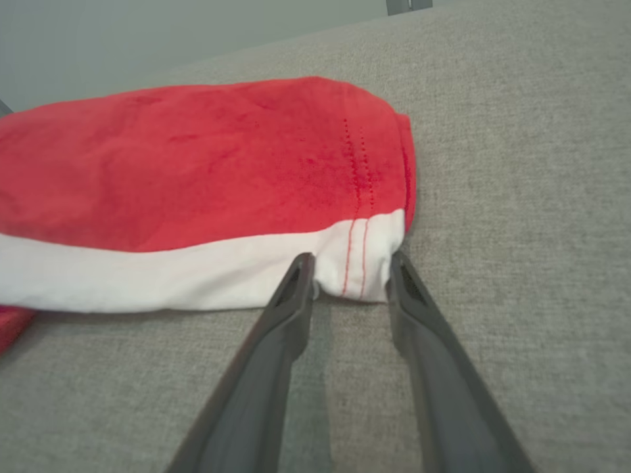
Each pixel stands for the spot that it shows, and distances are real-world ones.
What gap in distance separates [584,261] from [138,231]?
0.522 ft

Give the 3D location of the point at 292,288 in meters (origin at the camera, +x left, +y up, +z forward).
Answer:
(0.006, -0.015, 0.096)

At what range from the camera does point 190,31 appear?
0.623 metres

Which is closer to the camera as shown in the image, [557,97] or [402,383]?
[402,383]

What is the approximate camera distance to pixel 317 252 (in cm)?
11.4

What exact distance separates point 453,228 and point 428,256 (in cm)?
1.4

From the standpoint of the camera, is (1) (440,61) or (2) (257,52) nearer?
(1) (440,61)

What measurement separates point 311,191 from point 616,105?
0.124 m

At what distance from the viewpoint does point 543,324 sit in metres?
0.081

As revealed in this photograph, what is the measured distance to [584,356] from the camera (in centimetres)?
7.4

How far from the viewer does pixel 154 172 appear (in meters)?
0.144

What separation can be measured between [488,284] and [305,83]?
0.341 feet

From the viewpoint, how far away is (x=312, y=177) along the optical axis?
13.0 cm

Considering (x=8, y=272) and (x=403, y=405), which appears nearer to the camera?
(x=403, y=405)

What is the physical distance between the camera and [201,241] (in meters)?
0.133

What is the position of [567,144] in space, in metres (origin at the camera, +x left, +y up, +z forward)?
(-0.092, 0.034, 0.111)

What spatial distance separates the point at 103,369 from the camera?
12.0 centimetres
